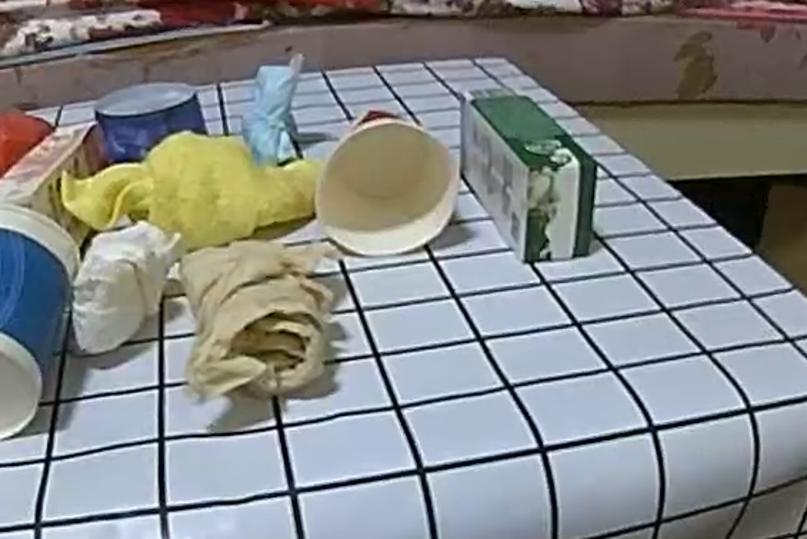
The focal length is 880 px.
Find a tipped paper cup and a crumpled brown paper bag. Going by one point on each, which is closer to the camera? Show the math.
Tipped paper cup: at (389, 186), depth: about 43.6 cm
Crumpled brown paper bag: at (260, 322), depth: about 33.1 cm
Depths: 33.1 < 43.6
Closer: crumpled brown paper bag
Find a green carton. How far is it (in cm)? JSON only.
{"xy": [532, 176], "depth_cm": 40.6}
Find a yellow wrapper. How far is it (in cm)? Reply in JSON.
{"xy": [210, 193], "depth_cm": 44.4}
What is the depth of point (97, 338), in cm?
36.4
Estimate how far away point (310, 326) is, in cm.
33.8
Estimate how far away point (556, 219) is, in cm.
41.9
